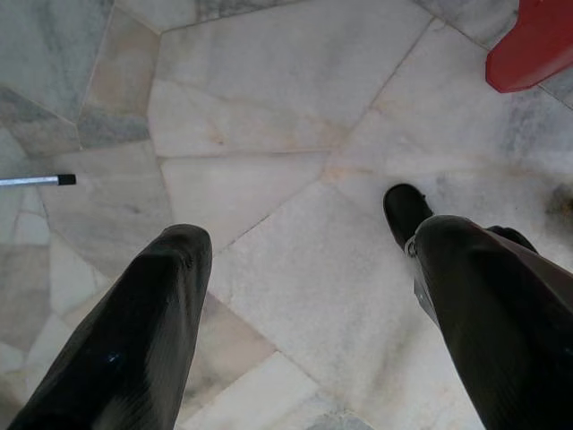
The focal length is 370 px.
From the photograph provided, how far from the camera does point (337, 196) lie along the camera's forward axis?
2.089ft

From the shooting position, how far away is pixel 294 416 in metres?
0.72

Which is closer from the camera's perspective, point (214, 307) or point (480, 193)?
point (480, 193)

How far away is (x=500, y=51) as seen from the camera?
1.712 ft

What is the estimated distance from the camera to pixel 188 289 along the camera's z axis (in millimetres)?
81

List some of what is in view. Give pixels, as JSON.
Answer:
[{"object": "thin metal rod", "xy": [36, 181]}]

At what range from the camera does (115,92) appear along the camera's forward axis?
69.6cm

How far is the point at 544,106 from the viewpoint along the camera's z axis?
0.56 m

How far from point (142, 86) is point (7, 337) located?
70.6 centimetres

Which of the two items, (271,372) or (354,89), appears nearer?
(354,89)

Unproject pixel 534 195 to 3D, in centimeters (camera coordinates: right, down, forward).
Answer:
(39.0, -3.3, 58.1)

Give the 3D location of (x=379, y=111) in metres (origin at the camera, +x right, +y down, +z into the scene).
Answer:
(0.147, -0.175, 0.605)

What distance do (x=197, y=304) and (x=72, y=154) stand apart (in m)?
0.79

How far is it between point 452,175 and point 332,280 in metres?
0.27

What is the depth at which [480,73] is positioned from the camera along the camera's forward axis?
1.873 ft

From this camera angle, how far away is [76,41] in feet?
2.29

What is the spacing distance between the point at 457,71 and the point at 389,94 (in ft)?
0.36

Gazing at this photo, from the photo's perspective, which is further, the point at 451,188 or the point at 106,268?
the point at 106,268
